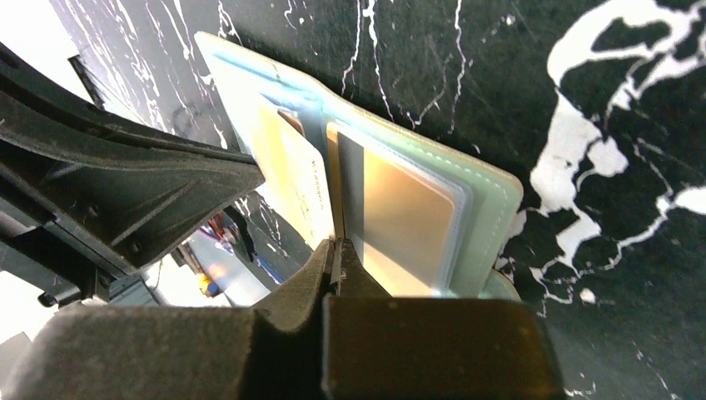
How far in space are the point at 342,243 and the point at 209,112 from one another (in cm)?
15.5

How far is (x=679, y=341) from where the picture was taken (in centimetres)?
8.7

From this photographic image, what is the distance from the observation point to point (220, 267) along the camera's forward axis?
0.59 m

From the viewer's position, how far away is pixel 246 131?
0.18m

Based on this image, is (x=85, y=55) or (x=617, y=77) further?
(x=85, y=55)

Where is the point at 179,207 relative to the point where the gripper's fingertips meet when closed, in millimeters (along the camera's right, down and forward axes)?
(-79, -16, 30)

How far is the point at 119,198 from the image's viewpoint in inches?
6.31

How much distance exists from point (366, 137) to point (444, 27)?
0.04m

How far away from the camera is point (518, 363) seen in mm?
30

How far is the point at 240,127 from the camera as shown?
19.0 cm

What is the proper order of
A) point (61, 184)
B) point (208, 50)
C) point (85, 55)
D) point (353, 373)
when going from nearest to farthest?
1. point (353, 373)
2. point (61, 184)
3. point (208, 50)
4. point (85, 55)

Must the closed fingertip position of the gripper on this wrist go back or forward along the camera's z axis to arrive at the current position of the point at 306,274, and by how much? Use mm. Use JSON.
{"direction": "back", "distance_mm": 49}

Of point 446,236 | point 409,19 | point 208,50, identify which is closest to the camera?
point 409,19

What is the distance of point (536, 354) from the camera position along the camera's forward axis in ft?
0.10

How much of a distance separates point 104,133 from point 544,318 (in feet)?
0.62

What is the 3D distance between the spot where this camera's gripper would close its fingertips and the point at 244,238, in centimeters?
22.1

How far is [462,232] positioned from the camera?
109mm

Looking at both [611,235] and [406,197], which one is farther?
[406,197]

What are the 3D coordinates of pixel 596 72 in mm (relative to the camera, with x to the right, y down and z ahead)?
(47, -26, 70)

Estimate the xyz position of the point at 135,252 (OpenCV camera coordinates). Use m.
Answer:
(-0.107, 0.024, 0.176)

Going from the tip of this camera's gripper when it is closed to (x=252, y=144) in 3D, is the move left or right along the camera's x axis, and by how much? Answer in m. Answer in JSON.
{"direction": "left", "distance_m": 0.044}

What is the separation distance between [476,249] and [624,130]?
0.05 m

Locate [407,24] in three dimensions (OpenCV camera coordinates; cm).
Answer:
(1.4, -4.7, 9.4)

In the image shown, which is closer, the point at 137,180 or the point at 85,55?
the point at 137,180

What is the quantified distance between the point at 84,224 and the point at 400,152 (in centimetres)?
13.4

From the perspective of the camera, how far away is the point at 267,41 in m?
0.14
